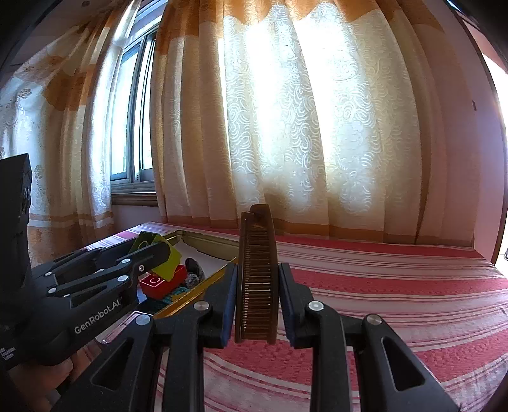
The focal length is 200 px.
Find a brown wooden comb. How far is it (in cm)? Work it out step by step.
Location: (257, 273)
Edge pixels: (237, 272), (278, 274)
Size in the image = sqrt((278 - 237)^2 + (274 - 272)^2) = 41 px
Physical size: about 2.5 cm
Depth = focal length * physical size / size in the image = 200 * 2.5 / 41 = 12.2 cm
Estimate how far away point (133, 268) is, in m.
0.111
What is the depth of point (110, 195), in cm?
80.6
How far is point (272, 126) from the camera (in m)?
0.474
